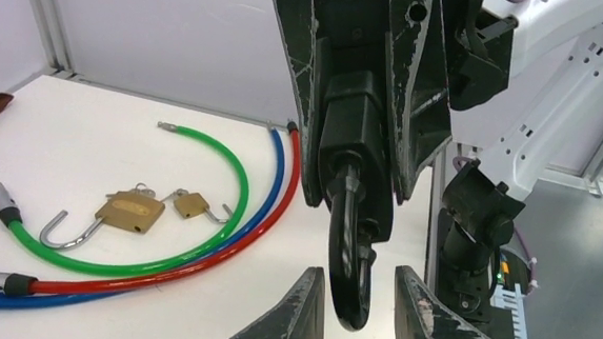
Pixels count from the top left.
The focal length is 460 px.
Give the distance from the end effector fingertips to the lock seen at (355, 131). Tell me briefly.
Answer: About 2.0 inches from the lock seen at (355, 131).
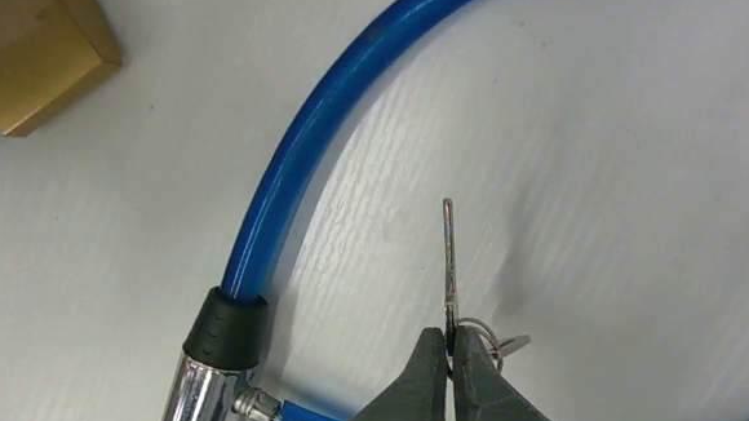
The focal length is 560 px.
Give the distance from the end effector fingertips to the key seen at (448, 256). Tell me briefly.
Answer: About 1.4 inches from the key seen at (448, 256).
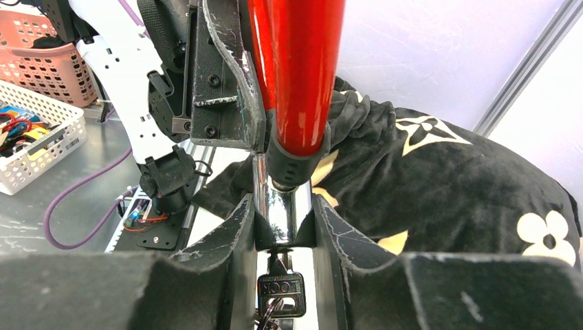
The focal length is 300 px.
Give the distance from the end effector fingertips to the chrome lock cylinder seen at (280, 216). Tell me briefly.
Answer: About 1.3 inches from the chrome lock cylinder seen at (280, 216).
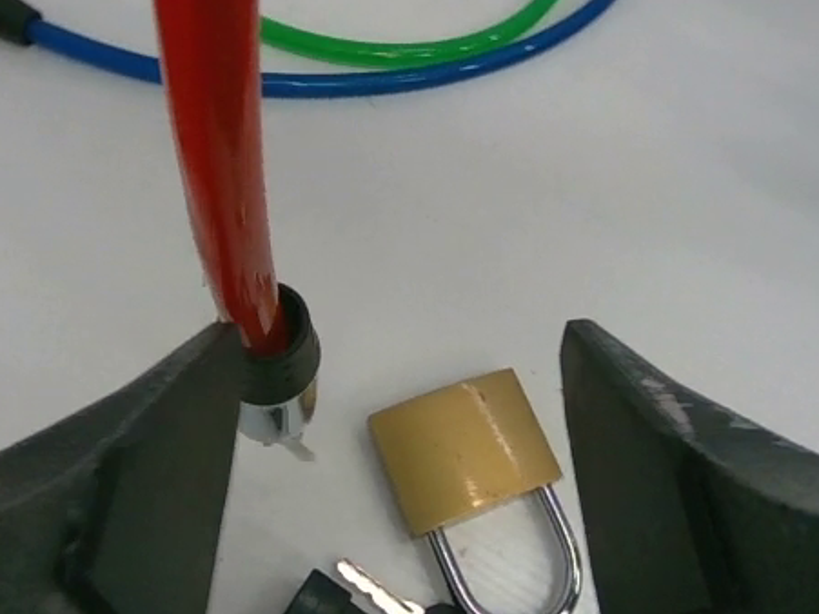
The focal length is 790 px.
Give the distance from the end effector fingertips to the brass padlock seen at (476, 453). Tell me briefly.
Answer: About 7.0 inches from the brass padlock seen at (476, 453).
